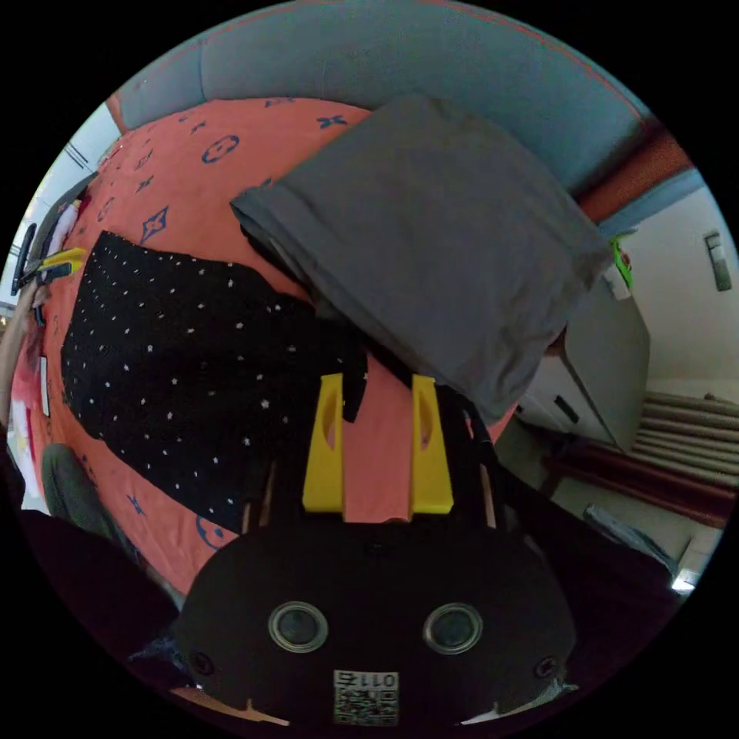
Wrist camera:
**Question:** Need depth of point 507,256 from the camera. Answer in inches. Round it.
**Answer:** ~7 in

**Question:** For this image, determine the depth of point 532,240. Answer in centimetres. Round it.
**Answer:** ~17 cm

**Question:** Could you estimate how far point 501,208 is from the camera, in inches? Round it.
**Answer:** ~7 in

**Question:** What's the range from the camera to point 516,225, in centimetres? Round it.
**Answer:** ~17 cm

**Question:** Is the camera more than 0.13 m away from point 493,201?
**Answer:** yep

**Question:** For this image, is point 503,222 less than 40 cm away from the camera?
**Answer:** yep

